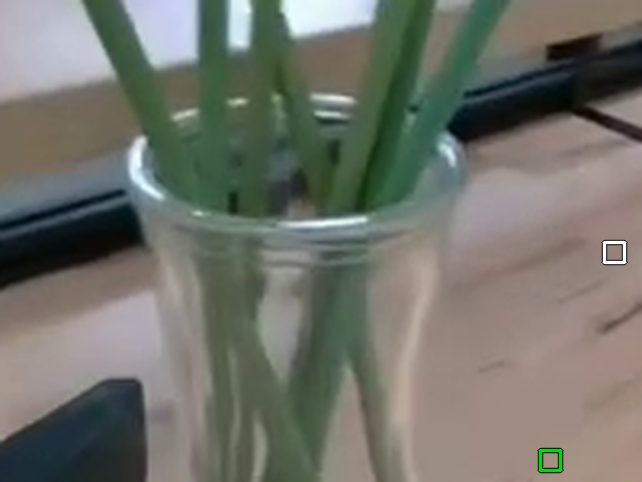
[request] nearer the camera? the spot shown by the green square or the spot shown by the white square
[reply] The spot shown by the green square.
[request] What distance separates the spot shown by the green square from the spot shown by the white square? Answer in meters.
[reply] Approx. 0.138 meters.
